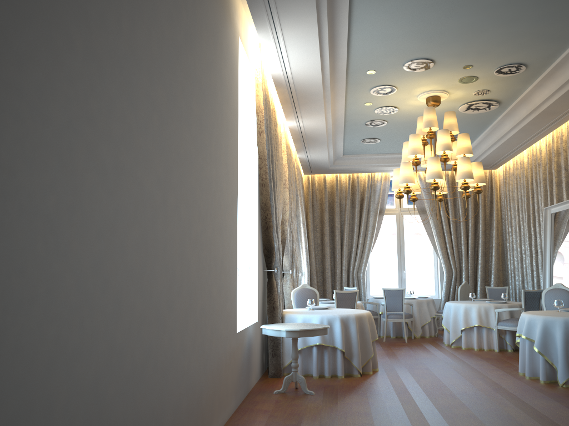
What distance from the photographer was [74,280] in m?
1.99

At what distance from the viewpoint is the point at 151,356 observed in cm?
280

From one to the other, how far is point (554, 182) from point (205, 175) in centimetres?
793

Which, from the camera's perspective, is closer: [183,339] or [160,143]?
[160,143]

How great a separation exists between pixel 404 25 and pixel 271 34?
1636mm

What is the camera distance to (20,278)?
1.66 m

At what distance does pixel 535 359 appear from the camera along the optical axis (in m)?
6.50

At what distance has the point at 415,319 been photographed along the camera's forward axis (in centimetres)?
1082

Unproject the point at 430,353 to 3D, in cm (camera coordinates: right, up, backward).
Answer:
(258, -247, -868)

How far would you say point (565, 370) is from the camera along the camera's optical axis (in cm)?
598

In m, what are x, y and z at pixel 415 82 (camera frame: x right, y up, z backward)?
(2.02, 2.02, -7.61)

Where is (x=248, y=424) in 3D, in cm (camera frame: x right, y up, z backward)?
(-33, -195, -453)

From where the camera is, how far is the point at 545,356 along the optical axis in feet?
20.4

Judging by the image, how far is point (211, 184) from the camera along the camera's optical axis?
166 inches

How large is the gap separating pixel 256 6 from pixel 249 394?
14.0 feet

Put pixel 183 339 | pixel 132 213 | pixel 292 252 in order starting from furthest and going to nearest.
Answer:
pixel 292 252, pixel 183 339, pixel 132 213

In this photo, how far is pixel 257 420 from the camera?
4.65 metres

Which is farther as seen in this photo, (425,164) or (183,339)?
(425,164)

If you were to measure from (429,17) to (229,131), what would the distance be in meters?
2.75

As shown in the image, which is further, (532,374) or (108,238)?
(532,374)

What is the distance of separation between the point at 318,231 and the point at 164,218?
10.3 metres

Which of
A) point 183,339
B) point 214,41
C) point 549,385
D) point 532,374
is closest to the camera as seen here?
point 183,339

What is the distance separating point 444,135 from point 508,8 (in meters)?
2.28
